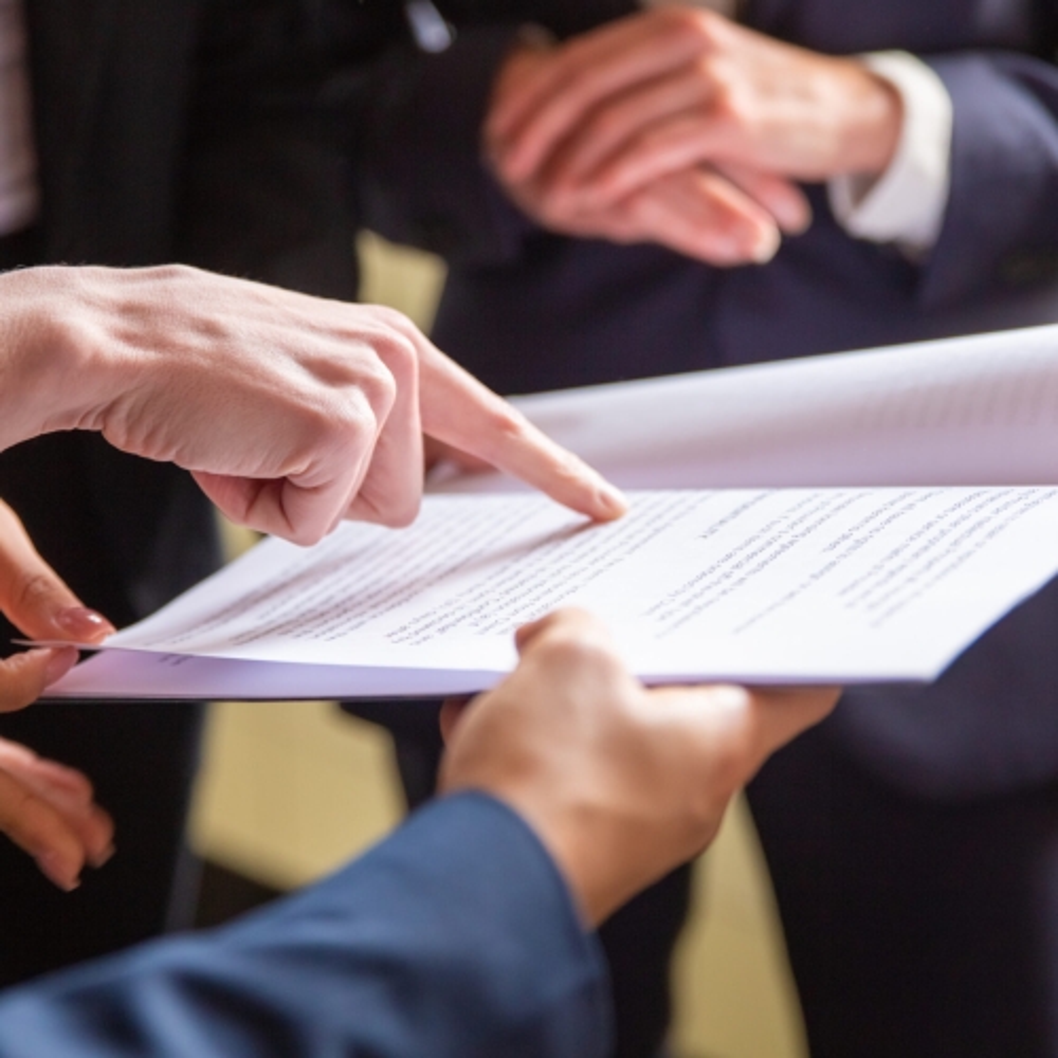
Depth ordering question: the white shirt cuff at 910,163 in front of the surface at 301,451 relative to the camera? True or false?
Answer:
False
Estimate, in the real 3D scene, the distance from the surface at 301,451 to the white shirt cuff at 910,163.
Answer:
About 312 millimetres apart.
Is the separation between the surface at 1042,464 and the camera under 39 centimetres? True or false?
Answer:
False
